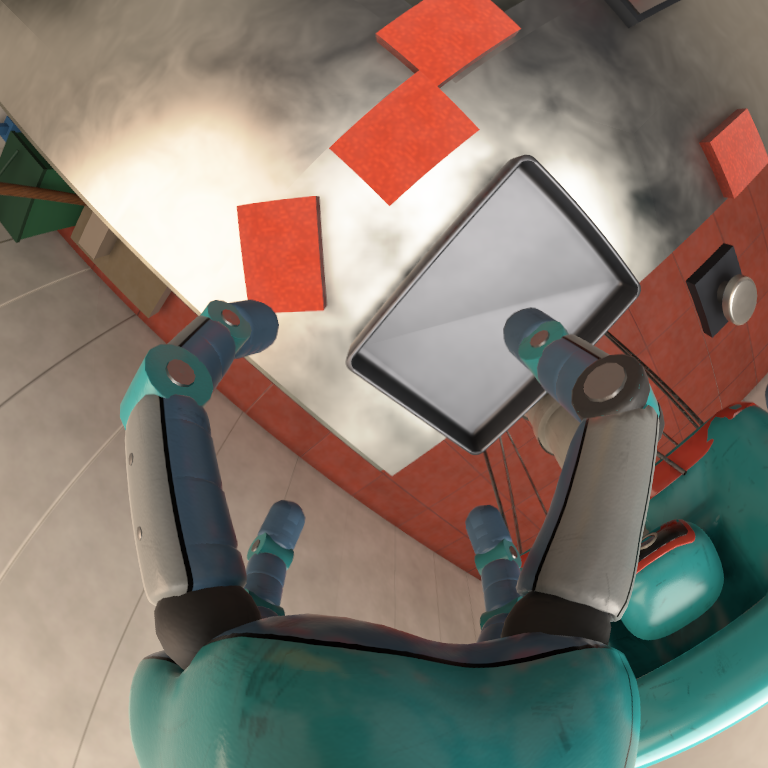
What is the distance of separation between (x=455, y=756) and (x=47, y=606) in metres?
0.948

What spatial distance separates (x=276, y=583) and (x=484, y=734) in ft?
0.357

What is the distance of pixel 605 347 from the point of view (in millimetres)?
1248

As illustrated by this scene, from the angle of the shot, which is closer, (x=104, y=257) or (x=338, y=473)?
(x=104, y=257)

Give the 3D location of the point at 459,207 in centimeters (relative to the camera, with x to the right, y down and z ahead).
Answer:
(6.5, -15.2, 28.9)

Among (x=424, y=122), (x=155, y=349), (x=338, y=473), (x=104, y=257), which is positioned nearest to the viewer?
(x=155, y=349)

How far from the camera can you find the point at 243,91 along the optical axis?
0.778 ft

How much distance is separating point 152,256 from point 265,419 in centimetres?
117.9

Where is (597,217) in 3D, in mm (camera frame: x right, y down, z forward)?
(200, -156, 283)

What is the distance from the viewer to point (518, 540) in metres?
0.515

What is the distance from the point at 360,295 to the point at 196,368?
0.904 ft

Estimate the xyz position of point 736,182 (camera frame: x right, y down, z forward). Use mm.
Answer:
(382, -218, 225)

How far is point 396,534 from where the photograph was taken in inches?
65.60

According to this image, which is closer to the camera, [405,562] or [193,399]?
[193,399]

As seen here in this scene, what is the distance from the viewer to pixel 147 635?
1.954 ft

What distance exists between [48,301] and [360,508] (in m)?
1.524

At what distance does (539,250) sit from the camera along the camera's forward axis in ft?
0.977

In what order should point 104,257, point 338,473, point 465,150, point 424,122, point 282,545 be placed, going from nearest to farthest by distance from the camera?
point 282,545 → point 424,122 → point 465,150 → point 104,257 → point 338,473

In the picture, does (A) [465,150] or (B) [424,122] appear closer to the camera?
(B) [424,122]

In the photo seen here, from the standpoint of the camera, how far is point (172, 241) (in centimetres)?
30.2

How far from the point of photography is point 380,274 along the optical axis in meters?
0.319

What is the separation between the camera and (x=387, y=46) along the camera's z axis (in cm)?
21.4

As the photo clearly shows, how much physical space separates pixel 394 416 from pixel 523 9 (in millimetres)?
433
